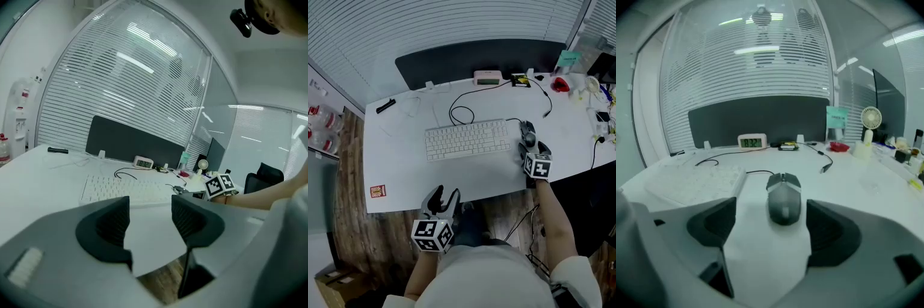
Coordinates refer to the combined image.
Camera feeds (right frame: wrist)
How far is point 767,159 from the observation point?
33.2cm

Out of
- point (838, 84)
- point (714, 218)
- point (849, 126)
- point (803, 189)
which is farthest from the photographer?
point (849, 126)

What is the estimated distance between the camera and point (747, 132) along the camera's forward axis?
455 mm

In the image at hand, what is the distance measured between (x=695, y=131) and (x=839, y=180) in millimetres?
702

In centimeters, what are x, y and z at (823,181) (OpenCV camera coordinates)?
(12.8, 6.7, 19.6)

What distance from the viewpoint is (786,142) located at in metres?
0.43

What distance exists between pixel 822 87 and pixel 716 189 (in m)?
0.66

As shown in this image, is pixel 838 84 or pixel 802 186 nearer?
pixel 802 186

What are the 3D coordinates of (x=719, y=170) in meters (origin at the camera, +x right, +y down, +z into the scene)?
(-0.123, 0.040, 0.201)

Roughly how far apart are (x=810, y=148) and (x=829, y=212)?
15.68 inches

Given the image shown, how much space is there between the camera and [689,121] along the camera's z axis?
42.0cm

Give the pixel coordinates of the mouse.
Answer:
[783,202]

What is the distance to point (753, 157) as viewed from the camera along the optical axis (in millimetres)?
358

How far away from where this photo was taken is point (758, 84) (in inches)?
16.28

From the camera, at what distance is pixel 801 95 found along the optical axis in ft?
1.42

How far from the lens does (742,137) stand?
1.376ft

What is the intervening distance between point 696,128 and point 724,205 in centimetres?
57.7

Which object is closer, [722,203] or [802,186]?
[722,203]
